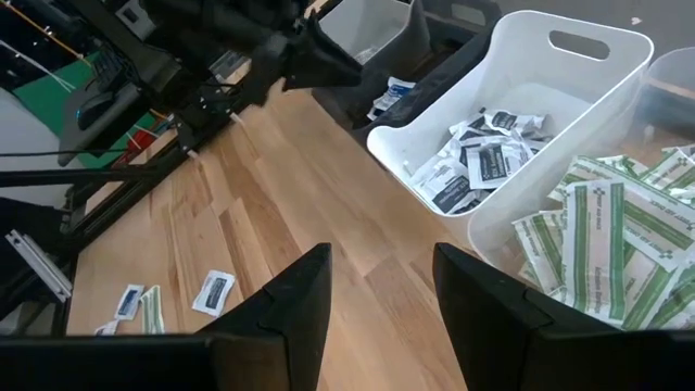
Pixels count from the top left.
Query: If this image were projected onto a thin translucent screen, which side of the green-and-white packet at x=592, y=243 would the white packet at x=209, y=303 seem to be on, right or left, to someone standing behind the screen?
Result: right
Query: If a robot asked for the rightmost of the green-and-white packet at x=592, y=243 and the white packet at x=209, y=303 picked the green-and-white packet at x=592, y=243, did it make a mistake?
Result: no
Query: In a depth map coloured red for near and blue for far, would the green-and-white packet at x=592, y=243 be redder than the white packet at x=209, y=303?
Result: yes
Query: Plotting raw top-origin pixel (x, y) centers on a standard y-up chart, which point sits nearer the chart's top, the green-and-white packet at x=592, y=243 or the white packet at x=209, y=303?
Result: the white packet
